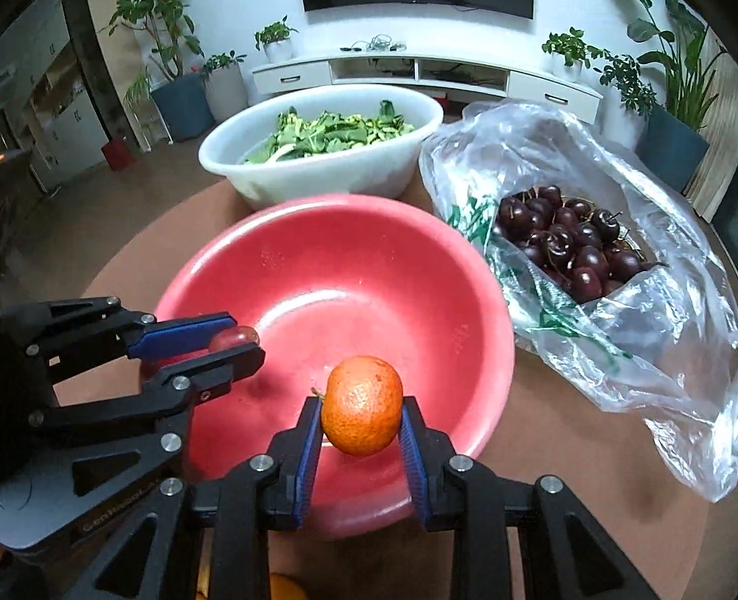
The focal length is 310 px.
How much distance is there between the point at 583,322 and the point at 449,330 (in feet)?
0.251

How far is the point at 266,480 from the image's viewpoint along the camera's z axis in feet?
0.224

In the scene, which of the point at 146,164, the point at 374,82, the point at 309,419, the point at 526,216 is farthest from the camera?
the point at 146,164

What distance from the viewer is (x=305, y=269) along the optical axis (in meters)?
0.215

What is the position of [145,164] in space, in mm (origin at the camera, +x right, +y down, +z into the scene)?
(-1742, -1134, 1792)

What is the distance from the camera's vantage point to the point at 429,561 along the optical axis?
114 millimetres

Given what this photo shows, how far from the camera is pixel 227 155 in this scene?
27.0 centimetres

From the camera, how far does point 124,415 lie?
7.1cm

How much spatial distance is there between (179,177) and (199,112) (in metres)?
0.720

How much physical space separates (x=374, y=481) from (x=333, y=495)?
19 mm

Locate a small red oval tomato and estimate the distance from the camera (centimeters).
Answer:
(234,338), 14.1 centimeters

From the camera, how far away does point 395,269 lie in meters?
0.199

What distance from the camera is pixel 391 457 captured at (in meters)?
0.131

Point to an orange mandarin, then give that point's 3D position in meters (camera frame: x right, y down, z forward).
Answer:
[362,405], at (-0.002, 0.036, 0.101)

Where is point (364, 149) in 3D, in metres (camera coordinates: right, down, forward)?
(-0.003, -0.101, 0.187)

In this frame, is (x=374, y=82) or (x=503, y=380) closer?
(x=503, y=380)

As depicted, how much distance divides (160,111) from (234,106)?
0.675m

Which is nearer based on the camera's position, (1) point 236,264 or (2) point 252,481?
(2) point 252,481

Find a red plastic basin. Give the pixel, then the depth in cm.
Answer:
(358, 261), 21.1 cm

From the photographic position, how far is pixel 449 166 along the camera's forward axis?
0.196 meters
